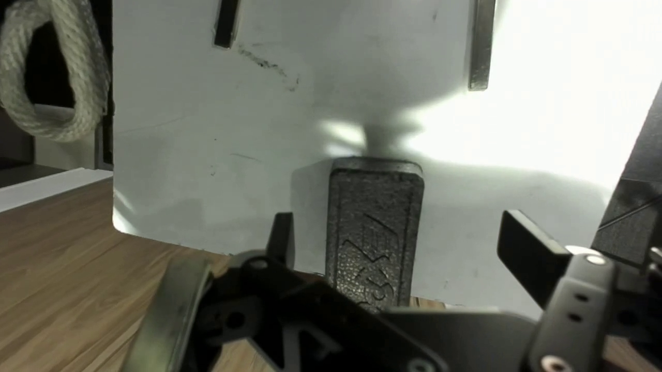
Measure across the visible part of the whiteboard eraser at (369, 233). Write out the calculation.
Actual size ≈ 4.9 cm
Opposite edges: (326, 229), (416, 239)
Size in pixels = sqrt((416 - 326)^2 + (239 - 229)^2) = 91 px
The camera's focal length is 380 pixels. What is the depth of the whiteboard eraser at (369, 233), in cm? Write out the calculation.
Distance from the camera = focal length * actual size / size in pixels = 380 * 4.9 / 91 = 20.5 cm
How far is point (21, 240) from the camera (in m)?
0.719
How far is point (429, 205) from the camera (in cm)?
22.5
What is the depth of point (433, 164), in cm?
21.9
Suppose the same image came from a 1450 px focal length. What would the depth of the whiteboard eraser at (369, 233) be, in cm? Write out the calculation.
Distance from the camera = focal length * actual size / size in pixels = 1450 * 4.9 / 91 = 78.1 cm
